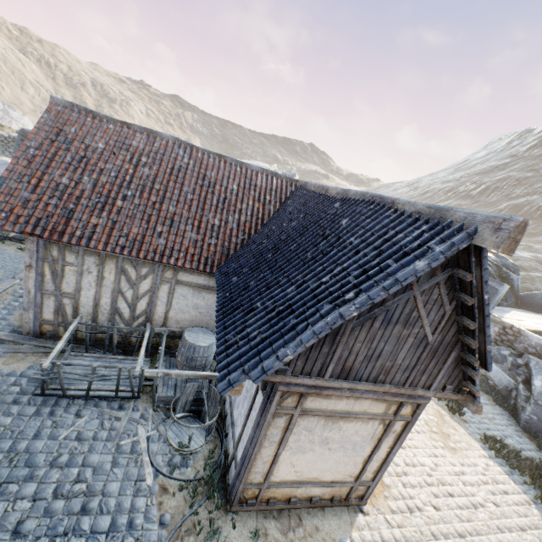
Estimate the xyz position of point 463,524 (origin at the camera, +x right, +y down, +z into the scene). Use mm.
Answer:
(4346, 5722, 6113)

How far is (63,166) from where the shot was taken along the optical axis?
7.07 metres

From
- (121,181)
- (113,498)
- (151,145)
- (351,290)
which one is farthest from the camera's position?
(151,145)

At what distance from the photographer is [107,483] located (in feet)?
15.7

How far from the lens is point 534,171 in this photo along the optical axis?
76.4 meters

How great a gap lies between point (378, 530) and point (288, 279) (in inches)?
213

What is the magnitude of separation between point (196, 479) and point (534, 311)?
990 inches

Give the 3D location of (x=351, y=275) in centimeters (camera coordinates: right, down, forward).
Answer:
(119, 7, 400)

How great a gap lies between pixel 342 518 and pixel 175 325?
5974mm

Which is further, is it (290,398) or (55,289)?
(55,289)

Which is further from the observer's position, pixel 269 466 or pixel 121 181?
pixel 121 181

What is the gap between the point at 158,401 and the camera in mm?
6363

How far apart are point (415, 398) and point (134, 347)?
689 centimetres

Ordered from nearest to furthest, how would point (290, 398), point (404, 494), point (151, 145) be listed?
point (290, 398) < point (404, 494) < point (151, 145)

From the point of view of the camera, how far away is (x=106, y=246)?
6691 millimetres

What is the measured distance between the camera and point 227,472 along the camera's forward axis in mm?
5473

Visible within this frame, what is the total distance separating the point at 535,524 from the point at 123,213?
13006 millimetres

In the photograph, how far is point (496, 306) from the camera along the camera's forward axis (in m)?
19.7

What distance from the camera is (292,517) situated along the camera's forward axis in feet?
17.1

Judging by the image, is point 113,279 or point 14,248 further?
point 14,248

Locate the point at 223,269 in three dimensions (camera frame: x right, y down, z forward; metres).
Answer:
(-1.27, -0.03, 7.20)

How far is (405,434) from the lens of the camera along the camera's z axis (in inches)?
205

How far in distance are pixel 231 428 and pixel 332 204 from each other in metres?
5.56
